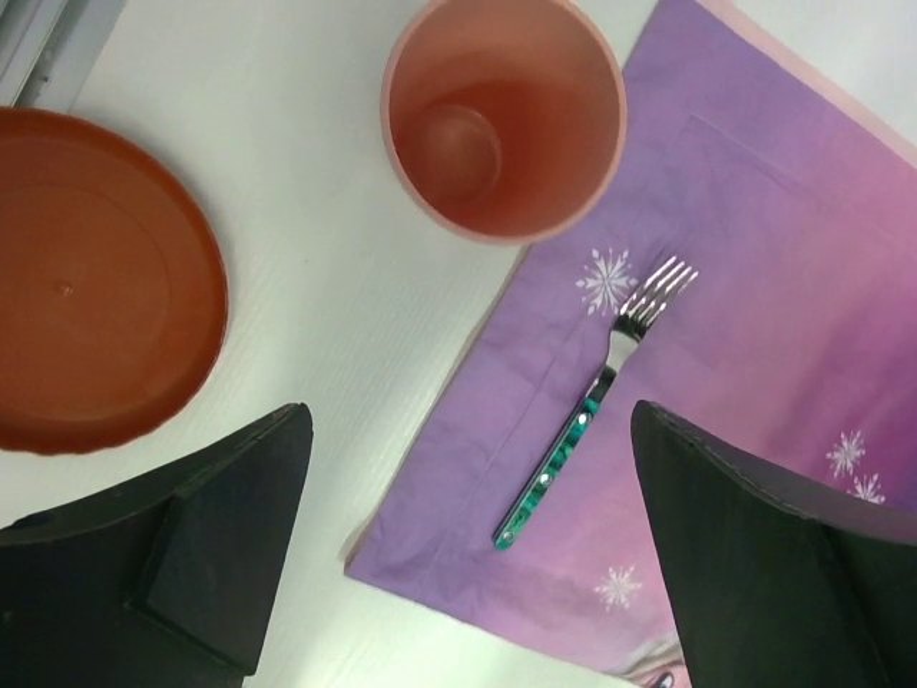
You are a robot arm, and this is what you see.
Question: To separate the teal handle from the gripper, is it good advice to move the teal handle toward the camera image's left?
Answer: no

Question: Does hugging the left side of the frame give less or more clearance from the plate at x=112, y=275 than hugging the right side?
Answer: less

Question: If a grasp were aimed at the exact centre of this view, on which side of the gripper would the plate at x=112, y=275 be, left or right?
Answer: left

